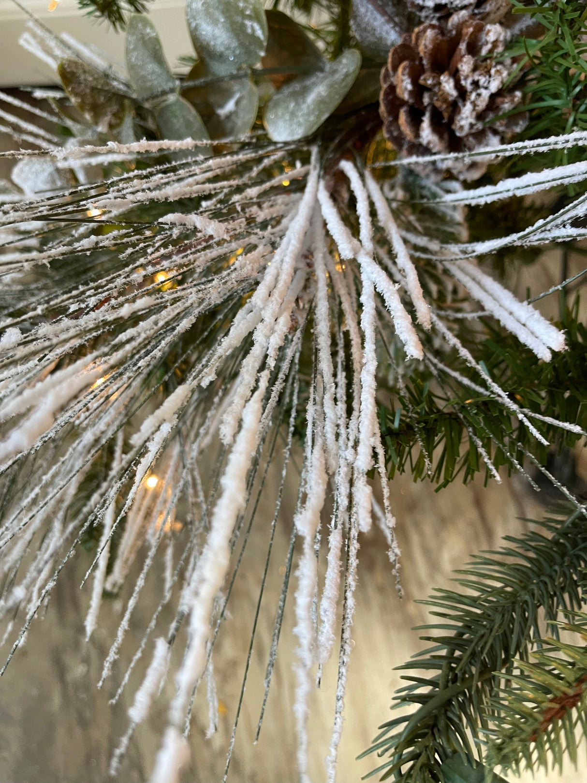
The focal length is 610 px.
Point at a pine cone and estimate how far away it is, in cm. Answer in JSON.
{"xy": [448, 91], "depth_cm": 22.8}
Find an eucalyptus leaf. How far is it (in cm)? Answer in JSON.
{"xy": [311, 98], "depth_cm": 24.2}
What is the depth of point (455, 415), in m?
0.246
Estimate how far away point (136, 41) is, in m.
0.250
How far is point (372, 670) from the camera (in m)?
0.334
